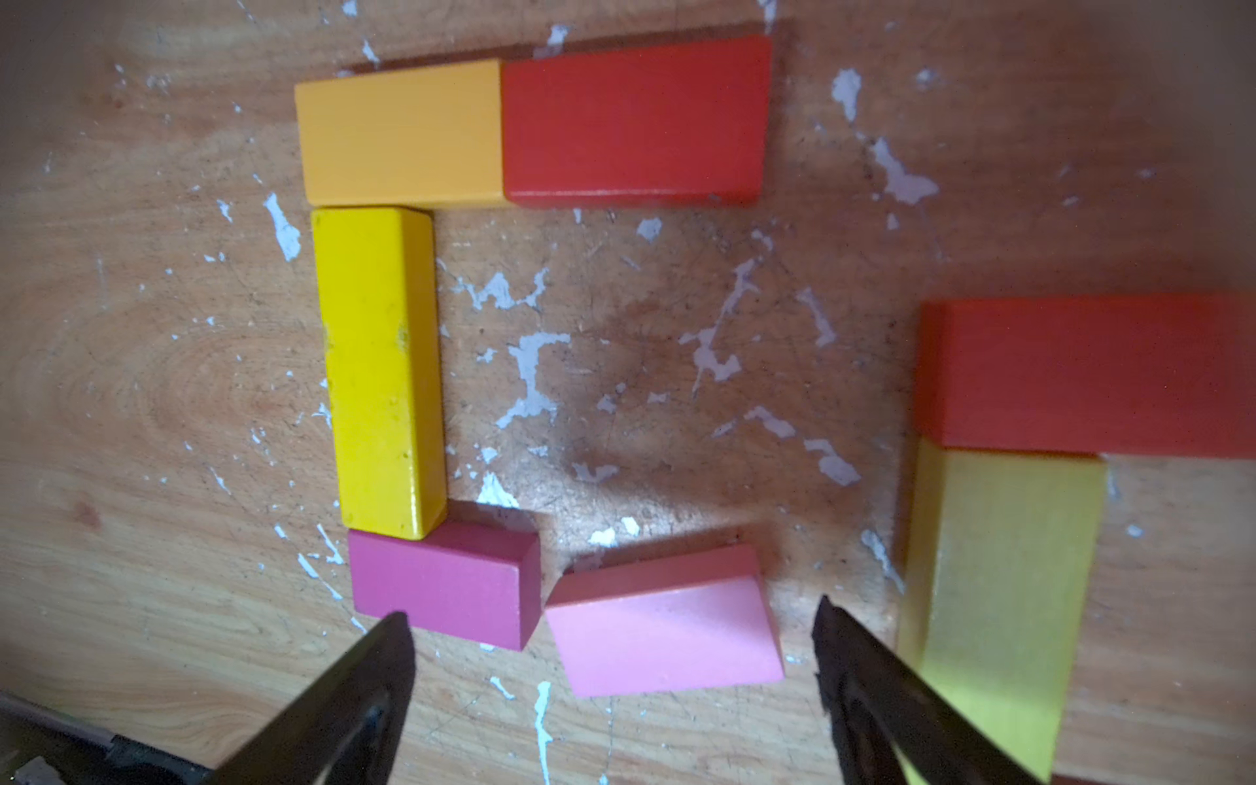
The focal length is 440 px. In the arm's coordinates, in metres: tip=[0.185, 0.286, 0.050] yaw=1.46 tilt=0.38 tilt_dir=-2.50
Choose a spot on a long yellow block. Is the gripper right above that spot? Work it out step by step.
Long yellow block: at (380, 370)
Spot straight below the gripper: (652, 542)
Error right in the image ~ -0.078 m
Error up in the image ~ 0.047 m
Image right, in the arm's axes = (cos(yaw), sin(yaw)) = (cos(1.46), sin(1.46)) = (0.111, 0.994)
Image up, in the arm's axes = (-sin(yaw), cos(yaw)) = (-0.994, 0.111)
Move = error right * image right + error up * image up = -0.078 * (0.111, 0.994) + 0.047 * (-0.994, 0.111) = (-0.055, -0.072) m
New position = tip + move = (0.185, 0.286) + (-0.055, -0.072) = (0.130, 0.214) m
Length of the move = sqrt((-0.055)**2 + (-0.072)**2) = 0.091 m
Lined up (within 0.02 m)? 0.091 >= 0.02, so no
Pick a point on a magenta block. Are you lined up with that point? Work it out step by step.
Magenta block: at (441, 585)
Spot straight below the gripper: (652, 542)
Error right in the image ~ -0.062 m
Error up in the image ~ -0.014 m
Image right, in the arm's axes = (cos(yaw), sin(yaw)) = (cos(1.46), sin(1.46)) = (0.111, 0.994)
Image up, in the arm's axes = (-sin(yaw), cos(yaw)) = (-0.994, 0.111)
Move = error right * image right + error up * image up = -0.062 * (0.111, 0.994) + (-0.014) * (-0.994, 0.111) = (0.007, -0.063) m
New position = tip + move = (0.185, 0.286) + (0.007, -0.063) = (0.192, 0.223) m
Length of the move = sqrt(0.007**2 + (-0.063)**2) = 0.063 m
Lined up (within 0.02 m)? 0.063 >= 0.02, so no
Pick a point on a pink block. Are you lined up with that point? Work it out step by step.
Pink block: at (662, 632)
Spot straight below the gripper: (652, 542)
Error right in the image ~ 0.006 m
Error up in the image ~ -0.017 m
Image right, in the arm's axes = (cos(yaw), sin(yaw)) = (cos(1.46), sin(1.46)) = (0.111, 0.994)
Image up, in the arm's axes = (-sin(yaw), cos(yaw)) = (-0.994, 0.111)
Move = error right * image right + error up * image up = 0.006 * (0.111, 0.994) + (-0.017) * (-0.994, 0.111) = (0.018, 0.004) m
New position = tip + move = (0.185, 0.286) + (0.018, 0.004) = (0.203, 0.290) m
Length of the move = sqrt(0.018**2 + 0.004**2) = 0.018 m
Lined up (within 0.02 m)? 0.018 < 0.02, so yes
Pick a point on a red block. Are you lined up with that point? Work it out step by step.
Red block: at (635, 118)
Spot straight below the gripper: (652, 542)
Error right in the image ~ -0.003 m
Error up in the image ~ 0.102 m
Image right, in the arm's axes = (cos(yaw), sin(yaw)) = (cos(1.46), sin(1.46)) = (0.111, 0.994)
Image up, in the arm's axes = (-sin(yaw), cos(yaw)) = (-0.994, 0.111)
Move = error right * image right + error up * image up = -0.003 * (0.111, 0.994) + 0.102 * (-0.994, 0.111) = (-0.102, 0.008) m
New position = tip + move = (0.185, 0.286) + (-0.102, 0.008) = (0.083, 0.294) m
Length of the move = sqrt((-0.102)**2 + 0.008**2) = 0.102 m
Lined up (within 0.02 m)? 0.102 >= 0.02, so no
